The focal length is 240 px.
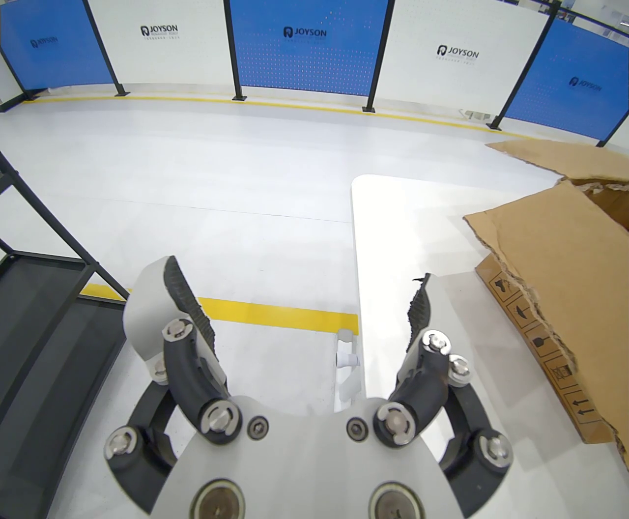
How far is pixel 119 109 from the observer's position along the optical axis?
2.13 meters

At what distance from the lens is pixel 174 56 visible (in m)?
2.17

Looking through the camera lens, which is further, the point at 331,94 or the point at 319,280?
the point at 331,94

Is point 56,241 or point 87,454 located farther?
point 56,241

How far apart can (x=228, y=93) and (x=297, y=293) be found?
247.5 centimetres

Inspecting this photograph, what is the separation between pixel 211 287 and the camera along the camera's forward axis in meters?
1.08

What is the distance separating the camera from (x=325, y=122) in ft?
7.11

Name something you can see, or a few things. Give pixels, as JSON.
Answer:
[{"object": "dark metal rack", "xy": [44, 294]}]

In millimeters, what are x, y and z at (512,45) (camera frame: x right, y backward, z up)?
(1876, -1868, 1986)

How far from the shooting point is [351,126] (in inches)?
85.10

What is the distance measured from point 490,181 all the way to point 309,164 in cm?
141.1

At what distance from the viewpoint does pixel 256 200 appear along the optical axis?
145.0cm

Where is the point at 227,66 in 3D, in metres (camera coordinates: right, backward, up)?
(-0.768, -2.230, 1.959)

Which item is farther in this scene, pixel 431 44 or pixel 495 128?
pixel 495 128

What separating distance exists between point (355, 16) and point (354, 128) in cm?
90.6

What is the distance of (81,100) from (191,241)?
8.596 feet

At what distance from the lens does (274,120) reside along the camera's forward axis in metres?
2.14

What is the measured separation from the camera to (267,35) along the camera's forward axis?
2025mm
